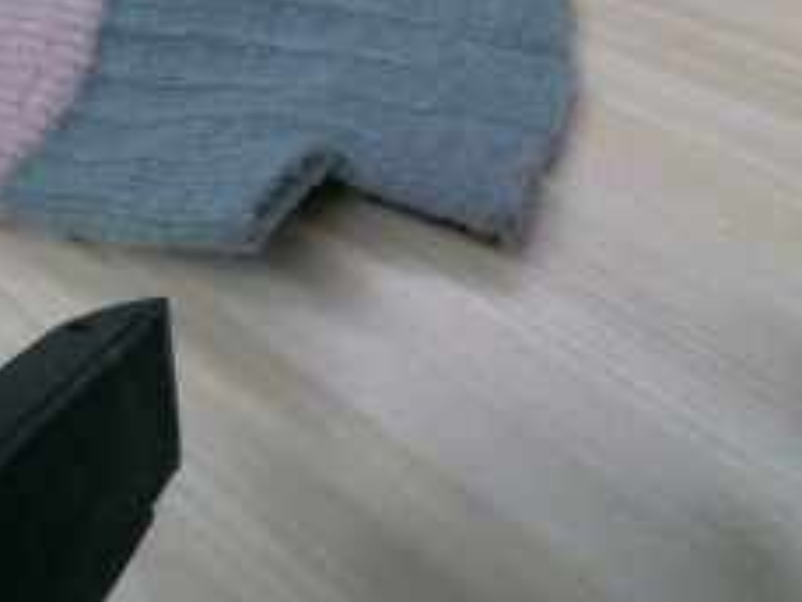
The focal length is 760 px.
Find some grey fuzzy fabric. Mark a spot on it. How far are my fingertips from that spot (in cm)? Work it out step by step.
Where the fingertips would meet: pixel (510, 327), depth ≈ 11.2 cm
Grey fuzzy fabric: pixel (355, 57), depth ≈ 16.2 cm
Ahead = object depth − fingertip depth = 16.2 − 11.2 = 5.0 cm
Right of the fingertips ≈ -2.9 cm
Down from the fingertips ≈ -5.4 cm
Total distance = √(ahead² + right² + down²) = √(5.0² + (-2.9)² + (-5.4)²) = 7.9 cm
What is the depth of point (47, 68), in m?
0.16
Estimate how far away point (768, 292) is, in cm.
13.8
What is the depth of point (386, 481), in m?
0.12
